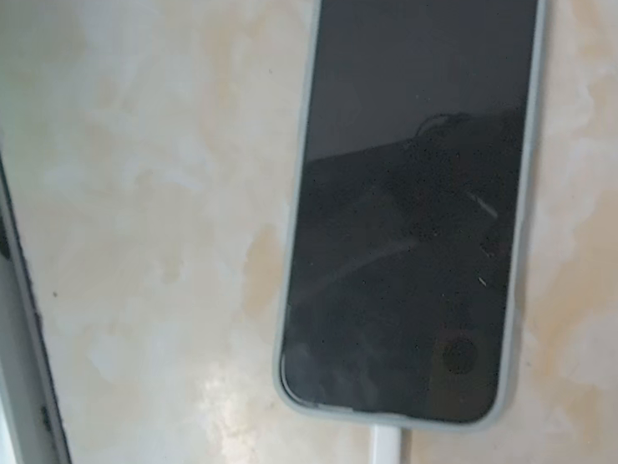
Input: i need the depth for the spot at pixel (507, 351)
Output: about 0.166 m
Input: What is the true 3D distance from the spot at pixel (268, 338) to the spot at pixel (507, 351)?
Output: about 0.078 m
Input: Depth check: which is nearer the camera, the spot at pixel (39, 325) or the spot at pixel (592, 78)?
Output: the spot at pixel (592, 78)
